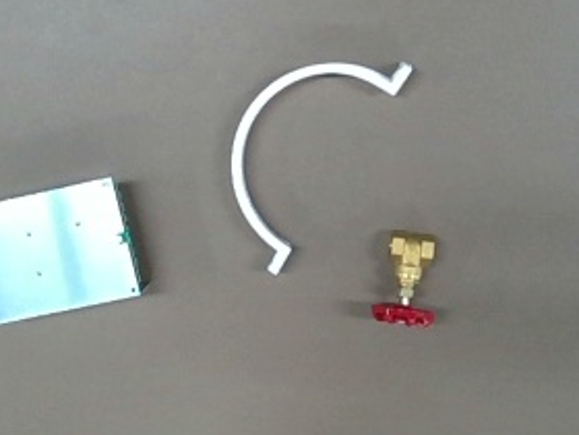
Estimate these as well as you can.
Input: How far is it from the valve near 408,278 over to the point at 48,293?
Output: 29.3 centimeters
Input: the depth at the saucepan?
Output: No saucepan visible
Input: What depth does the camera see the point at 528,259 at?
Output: 67.2 centimeters
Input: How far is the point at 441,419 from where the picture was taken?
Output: 69.9 centimeters
